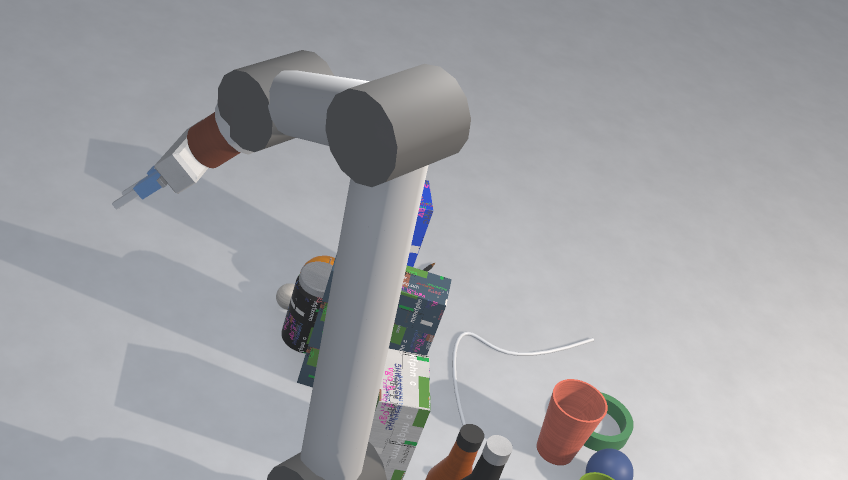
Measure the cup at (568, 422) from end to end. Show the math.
Actual size ≈ 12.3 cm
Edge pixels: (549, 462), (588, 384)
Size in the image = sqrt((588 - 549)^2 + (462 - 384)^2) = 87 px
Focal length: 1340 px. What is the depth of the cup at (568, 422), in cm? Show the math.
Distance from the camera = focal length * actual size / size in the image = 1340 * 12.3 / 87 = 189.4 cm
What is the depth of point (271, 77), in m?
1.542
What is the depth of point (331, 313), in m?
1.445
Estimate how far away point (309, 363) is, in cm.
186.1
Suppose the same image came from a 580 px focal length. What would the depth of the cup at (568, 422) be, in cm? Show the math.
Distance from the camera = focal length * actual size / size in the image = 580 * 12.3 / 87 = 82.0 cm
